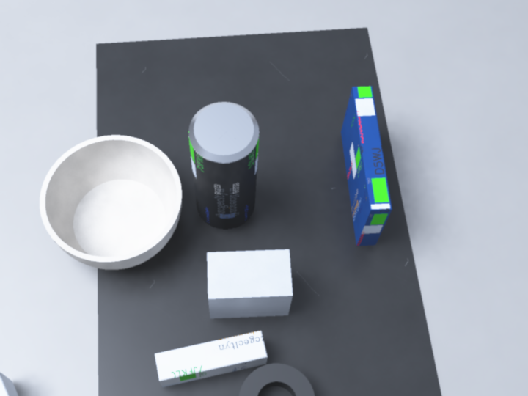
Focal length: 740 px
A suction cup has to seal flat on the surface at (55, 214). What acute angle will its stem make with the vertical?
about 76 degrees

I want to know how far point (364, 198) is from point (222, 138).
about 13.8 cm

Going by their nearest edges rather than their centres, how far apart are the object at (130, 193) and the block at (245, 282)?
about 3.7 cm

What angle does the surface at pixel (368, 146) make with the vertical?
about 90 degrees

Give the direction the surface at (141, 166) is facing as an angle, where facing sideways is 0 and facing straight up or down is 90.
about 19 degrees

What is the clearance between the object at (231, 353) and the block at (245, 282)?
about 1.9 cm

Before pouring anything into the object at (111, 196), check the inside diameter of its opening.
about 10.9 cm

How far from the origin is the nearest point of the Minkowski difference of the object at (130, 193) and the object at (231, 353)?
about 7.6 cm

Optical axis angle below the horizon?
about 64 degrees

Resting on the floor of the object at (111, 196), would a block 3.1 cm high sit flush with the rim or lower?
yes

